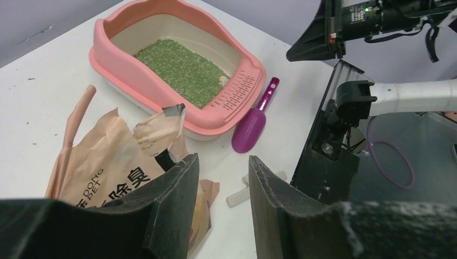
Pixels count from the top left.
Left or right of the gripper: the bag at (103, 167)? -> Left
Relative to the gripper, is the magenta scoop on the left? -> No
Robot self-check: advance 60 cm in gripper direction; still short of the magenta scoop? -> No
